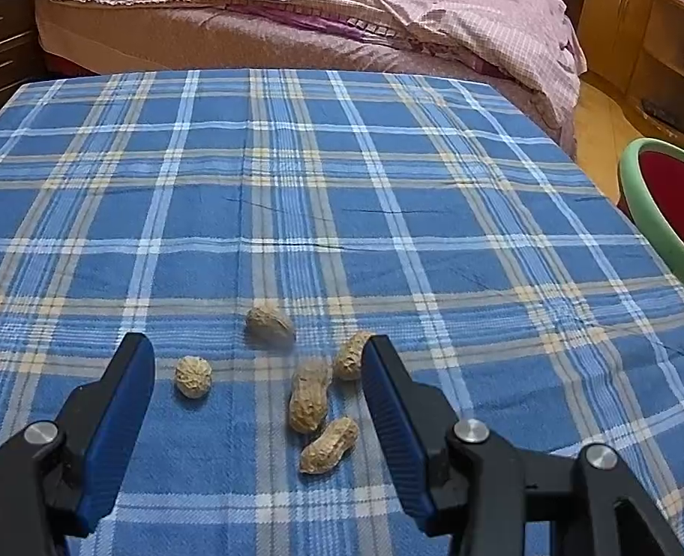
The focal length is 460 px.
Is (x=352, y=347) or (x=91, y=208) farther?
(x=91, y=208)

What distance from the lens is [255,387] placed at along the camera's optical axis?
0.650 ft

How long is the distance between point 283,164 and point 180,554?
264 mm

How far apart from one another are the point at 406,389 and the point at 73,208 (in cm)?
25.8

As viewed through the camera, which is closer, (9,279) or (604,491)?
(604,491)

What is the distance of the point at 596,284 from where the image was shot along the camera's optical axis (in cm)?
28.0

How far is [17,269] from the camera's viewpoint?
0.22 m

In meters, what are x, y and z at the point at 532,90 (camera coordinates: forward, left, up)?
(0.815, -0.395, 0.356)

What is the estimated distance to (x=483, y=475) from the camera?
0.07 metres

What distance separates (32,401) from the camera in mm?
168

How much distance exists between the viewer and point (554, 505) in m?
0.07

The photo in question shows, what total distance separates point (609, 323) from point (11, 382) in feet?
1.08

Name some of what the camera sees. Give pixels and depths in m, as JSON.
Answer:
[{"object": "table", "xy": [269, 194], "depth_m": 0.300}, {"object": "peanuts", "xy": [307, 404], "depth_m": 0.182}]

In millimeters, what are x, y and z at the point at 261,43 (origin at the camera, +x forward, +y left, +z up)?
(986, 179, 556)

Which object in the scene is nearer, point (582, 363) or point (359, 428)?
point (359, 428)

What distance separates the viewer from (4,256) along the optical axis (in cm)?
22.1

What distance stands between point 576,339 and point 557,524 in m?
0.19

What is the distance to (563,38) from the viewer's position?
4.041 feet
